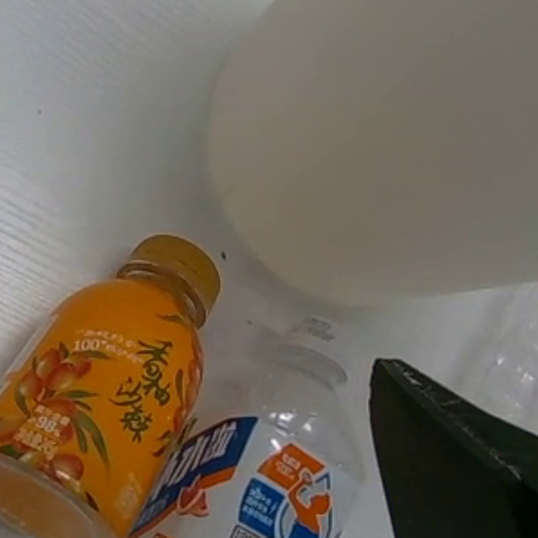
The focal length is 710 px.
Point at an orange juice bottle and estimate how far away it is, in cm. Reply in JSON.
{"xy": [78, 430], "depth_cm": 21.4}
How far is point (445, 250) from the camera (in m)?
0.252
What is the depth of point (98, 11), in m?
0.325
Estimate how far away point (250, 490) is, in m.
0.247
